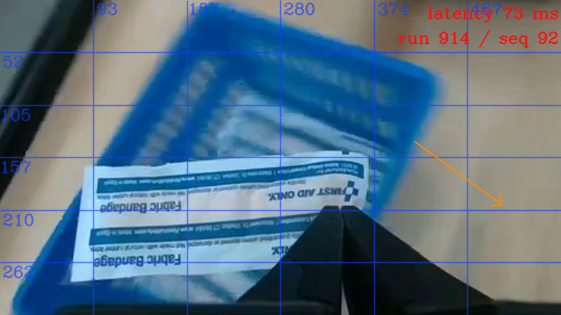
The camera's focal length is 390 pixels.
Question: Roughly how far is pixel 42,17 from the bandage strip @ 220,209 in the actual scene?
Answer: Straight line: 28.8 cm.

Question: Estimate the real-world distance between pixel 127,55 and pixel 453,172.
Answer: About 22.2 cm.

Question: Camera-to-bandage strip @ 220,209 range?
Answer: 12.7 cm.

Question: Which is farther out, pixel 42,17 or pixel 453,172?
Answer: Pixel 42,17 is further away.

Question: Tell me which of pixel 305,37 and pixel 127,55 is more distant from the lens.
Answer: It would be pixel 127,55.

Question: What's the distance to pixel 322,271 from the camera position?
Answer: It's about 6.8 cm away.

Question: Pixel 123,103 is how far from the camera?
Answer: The depth is 26.0 cm.

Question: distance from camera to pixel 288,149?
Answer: Roughly 19.0 cm from the viewpoint.

